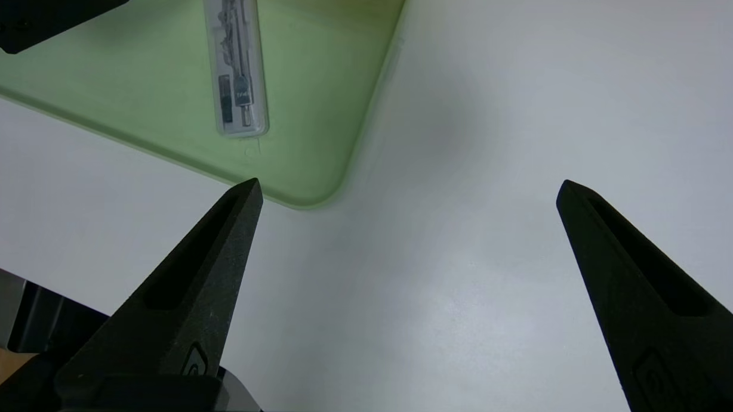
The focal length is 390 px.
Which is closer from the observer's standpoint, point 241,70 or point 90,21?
point 241,70

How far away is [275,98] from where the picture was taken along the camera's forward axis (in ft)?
0.96

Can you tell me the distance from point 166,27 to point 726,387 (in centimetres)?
36.3

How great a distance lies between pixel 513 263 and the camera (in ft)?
0.89

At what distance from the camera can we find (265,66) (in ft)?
0.96

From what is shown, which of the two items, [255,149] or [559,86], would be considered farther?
[255,149]

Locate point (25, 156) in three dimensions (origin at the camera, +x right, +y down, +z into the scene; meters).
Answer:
(-0.284, -0.041, 0.327)

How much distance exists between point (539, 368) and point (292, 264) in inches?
7.64

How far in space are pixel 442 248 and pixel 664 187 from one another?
154 mm

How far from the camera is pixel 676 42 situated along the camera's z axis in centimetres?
25.1

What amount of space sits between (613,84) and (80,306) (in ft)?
1.88

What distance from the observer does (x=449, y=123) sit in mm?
274

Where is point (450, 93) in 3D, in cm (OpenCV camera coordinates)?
(5.9, -8.0, 27.4)

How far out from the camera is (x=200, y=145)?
30.2cm

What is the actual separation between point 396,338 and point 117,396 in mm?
247

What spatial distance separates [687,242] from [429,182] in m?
0.18

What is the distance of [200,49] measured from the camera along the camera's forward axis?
0.30m

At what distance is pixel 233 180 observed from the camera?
29.9 cm

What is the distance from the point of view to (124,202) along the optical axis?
315 mm

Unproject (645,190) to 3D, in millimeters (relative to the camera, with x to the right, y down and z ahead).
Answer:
(189, -11, 256)

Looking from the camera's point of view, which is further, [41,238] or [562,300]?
[41,238]
